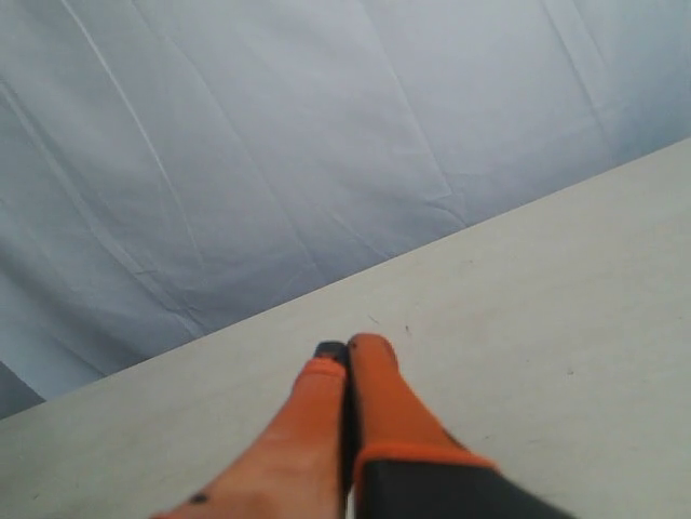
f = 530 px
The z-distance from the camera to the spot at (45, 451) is 66.6 cm.
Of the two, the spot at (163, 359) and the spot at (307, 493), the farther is the spot at (163, 359).
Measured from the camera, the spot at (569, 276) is 48.2 cm away.
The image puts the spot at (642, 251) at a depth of 46.8 cm.
